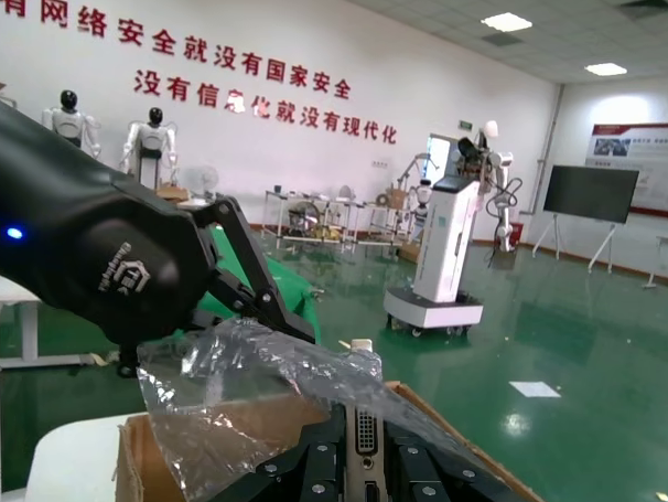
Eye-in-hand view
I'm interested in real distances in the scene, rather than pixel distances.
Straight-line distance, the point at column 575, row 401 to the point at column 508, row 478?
approx 266.4 cm
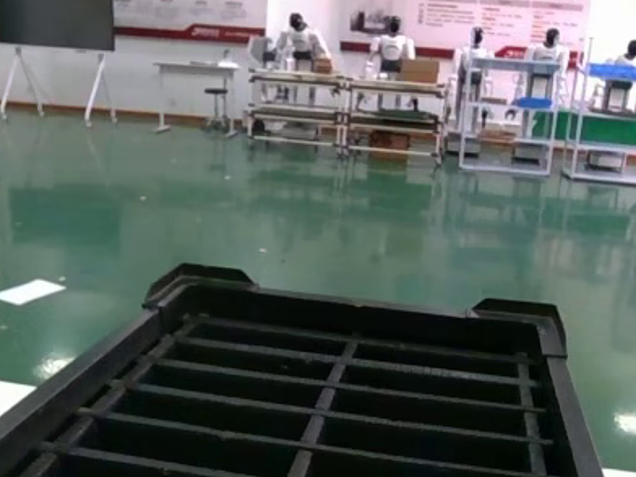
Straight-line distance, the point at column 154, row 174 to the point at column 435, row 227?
approx 237.1 cm
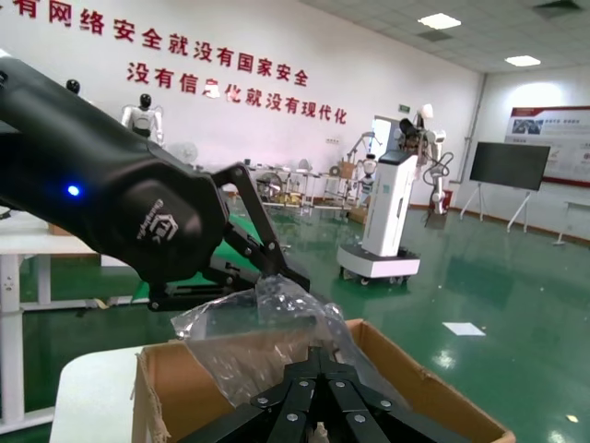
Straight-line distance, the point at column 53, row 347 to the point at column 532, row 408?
approx 248.0 cm
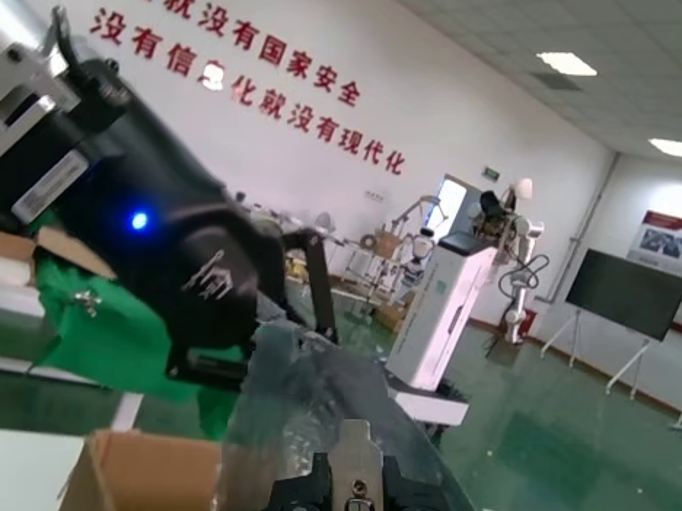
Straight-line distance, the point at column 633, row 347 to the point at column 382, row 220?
approx 385.9 cm
